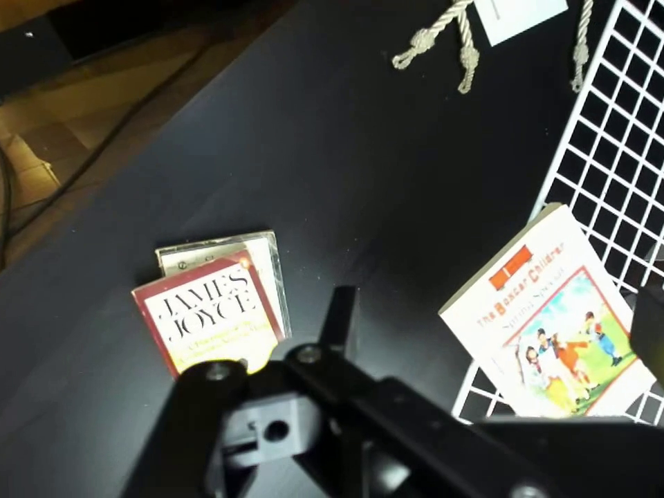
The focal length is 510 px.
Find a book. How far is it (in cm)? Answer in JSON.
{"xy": [536, 315], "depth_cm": 40.7}
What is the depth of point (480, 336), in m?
0.392
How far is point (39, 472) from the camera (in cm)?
45.0
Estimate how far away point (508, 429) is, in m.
0.094
